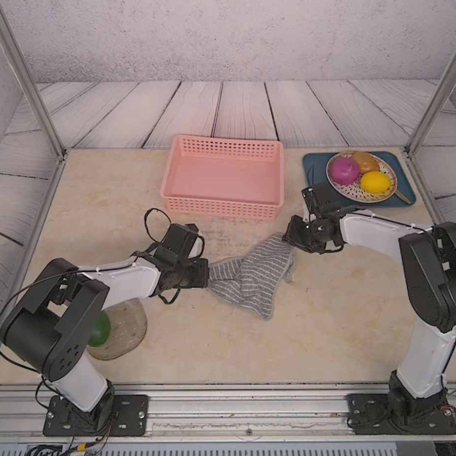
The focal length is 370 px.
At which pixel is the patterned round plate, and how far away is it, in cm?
(360, 196), 109.5 cm
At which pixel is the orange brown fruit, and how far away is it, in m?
(366, 162), 1.115 m
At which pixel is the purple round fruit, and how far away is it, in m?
(342, 169), 1.089 m
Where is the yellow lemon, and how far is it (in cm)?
(373, 182), 109.3 cm
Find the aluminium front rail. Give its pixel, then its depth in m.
(282, 415), 0.759 m
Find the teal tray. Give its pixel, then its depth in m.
(315, 164), 1.176 m
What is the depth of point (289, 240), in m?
0.897
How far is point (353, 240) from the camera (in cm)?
69.5
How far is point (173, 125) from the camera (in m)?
1.202
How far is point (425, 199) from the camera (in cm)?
112.5
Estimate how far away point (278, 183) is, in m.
1.044
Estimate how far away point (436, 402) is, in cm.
64.9
